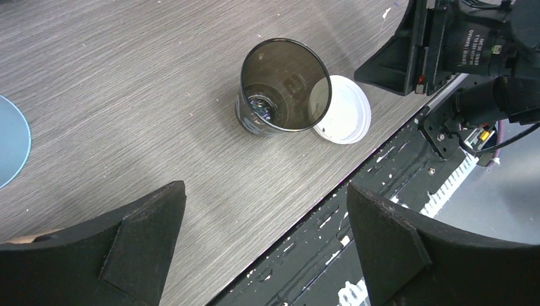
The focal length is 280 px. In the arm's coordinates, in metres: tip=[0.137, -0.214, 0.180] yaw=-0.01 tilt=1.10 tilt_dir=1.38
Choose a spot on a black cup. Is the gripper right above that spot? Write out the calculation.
Black cup: pixel (284, 69)
Where the gripper would land: (217, 198)
Offset right in the image ≈ 0.056 m
Offset up in the image ≈ 0.132 m
Image right, in the arm's axes = (cos(yaw), sin(yaw)) = (cos(-0.01), sin(-0.01)) = (1.000, -0.010)
Image up, in the arm's axes = (-sin(yaw), cos(yaw)) = (0.010, 1.000)
Move = offset right × image right + offset up × image up = 0.056 × (1.000, -0.010) + 0.132 × (0.010, 1.000) = (0.057, 0.131) m
New position = tip + move = (0.137, -0.214) + (0.057, 0.131) = (0.194, -0.083) m
Length of the move = √(0.057² + 0.131²) = 0.143 m
Lined up (within 0.02 m)? 0.143 ≥ 0.02, so no
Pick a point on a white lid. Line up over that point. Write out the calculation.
White lid: pixel (342, 127)
Where the gripper would land: (217, 198)
Offset right in the image ≈ 0.161 m
Offset up in the image ≈ 0.094 m
Image right, in the arm's axes = (cos(yaw), sin(yaw)) = (cos(-0.01), sin(-0.01)) = (1.000, -0.010)
Image up, in the arm's axes = (-sin(yaw), cos(yaw)) = (0.010, 1.000)
Move = offset right × image right + offset up × image up = 0.161 × (1.000, -0.010) + 0.094 × (0.010, 1.000) = (0.162, 0.092) m
New position = tip + move = (0.137, -0.214) + (0.162, 0.092) = (0.299, -0.122) m
Length of the move = √(0.162² + 0.092²) = 0.186 m
Lined up already (within 0.02 m)? 0.186 ≥ 0.02, so no
